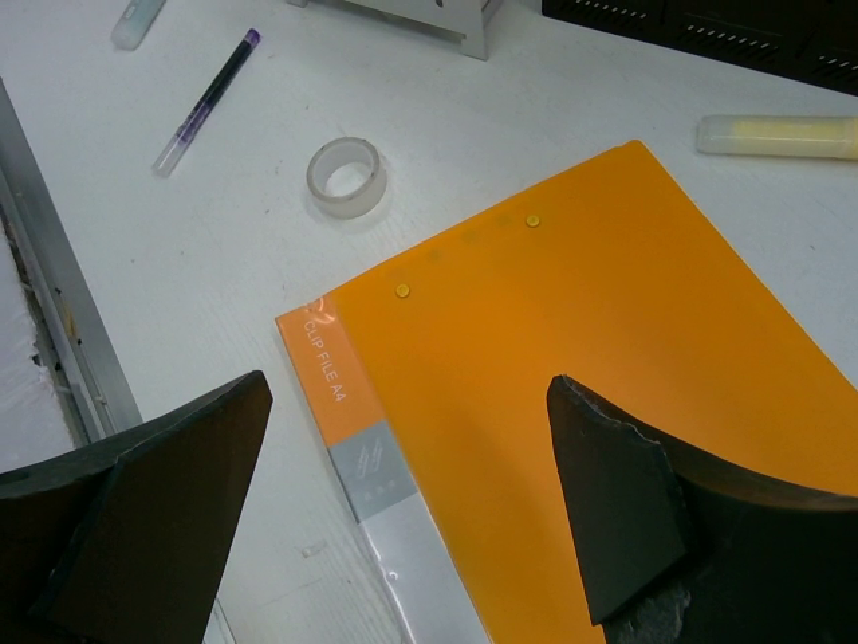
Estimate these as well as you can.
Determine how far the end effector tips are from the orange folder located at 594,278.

7.1in

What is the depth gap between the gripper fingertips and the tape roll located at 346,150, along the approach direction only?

9.2in

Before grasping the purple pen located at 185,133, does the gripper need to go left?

yes

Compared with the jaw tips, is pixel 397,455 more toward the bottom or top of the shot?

bottom

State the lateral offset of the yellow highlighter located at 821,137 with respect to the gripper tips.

right by 8.8in

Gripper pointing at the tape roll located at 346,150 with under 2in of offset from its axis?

no

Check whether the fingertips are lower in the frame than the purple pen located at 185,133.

yes

